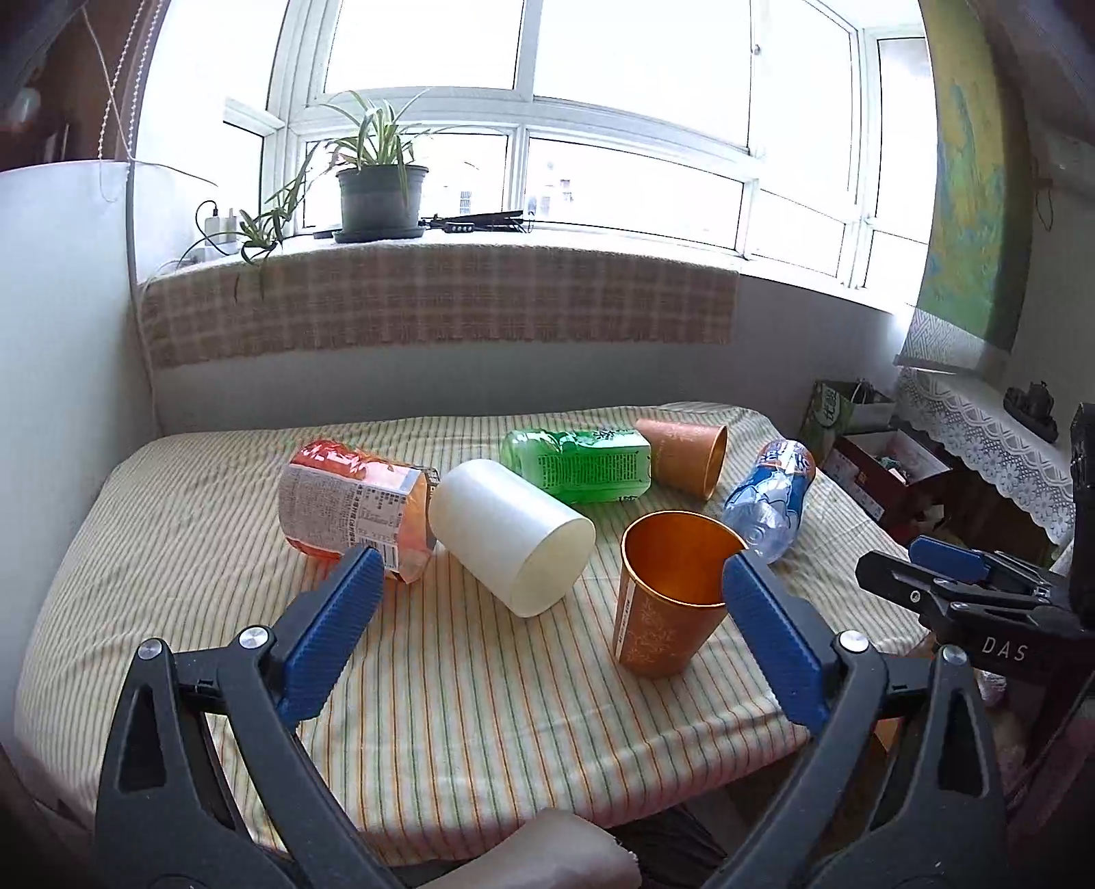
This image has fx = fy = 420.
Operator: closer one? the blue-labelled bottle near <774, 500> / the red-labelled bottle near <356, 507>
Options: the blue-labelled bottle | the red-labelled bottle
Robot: the red-labelled bottle
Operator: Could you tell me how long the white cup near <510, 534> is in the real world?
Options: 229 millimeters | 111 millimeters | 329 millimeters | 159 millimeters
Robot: 111 millimeters
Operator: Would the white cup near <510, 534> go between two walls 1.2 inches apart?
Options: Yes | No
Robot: No
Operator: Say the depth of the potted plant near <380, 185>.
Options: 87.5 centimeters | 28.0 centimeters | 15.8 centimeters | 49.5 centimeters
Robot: 49.5 centimeters
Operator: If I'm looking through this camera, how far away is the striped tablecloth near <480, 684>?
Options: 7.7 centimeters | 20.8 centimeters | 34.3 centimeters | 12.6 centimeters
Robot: 20.8 centimeters
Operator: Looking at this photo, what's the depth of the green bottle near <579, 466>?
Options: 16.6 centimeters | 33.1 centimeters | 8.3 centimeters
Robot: 33.1 centimeters
